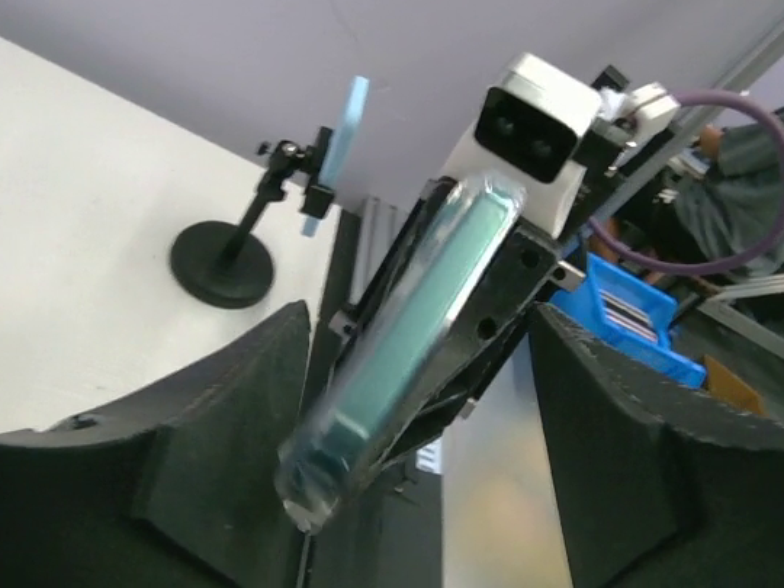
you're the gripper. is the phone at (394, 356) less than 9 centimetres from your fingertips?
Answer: Yes.
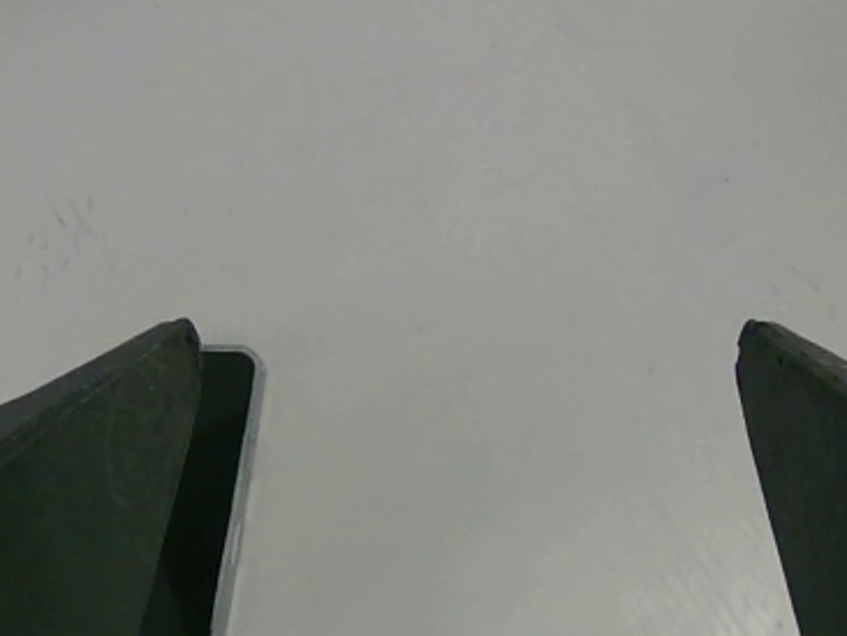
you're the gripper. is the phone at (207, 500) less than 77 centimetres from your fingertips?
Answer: Yes.
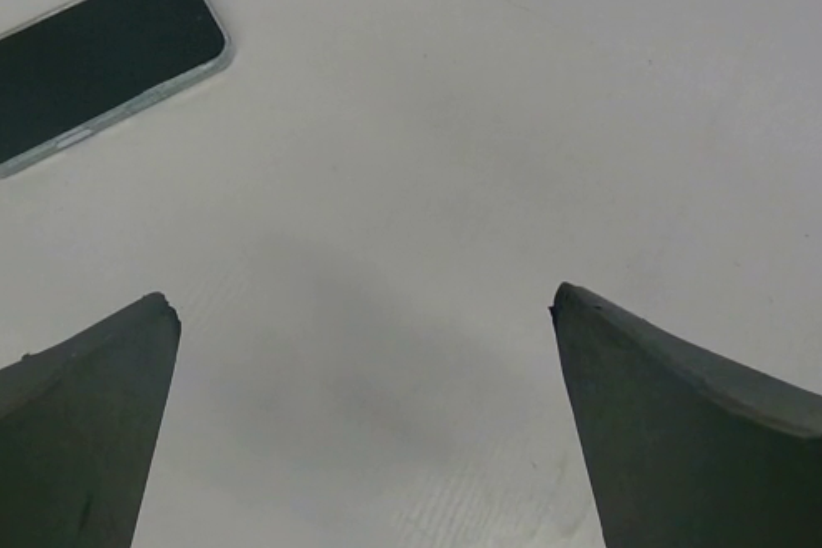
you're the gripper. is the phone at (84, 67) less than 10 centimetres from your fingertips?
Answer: No.
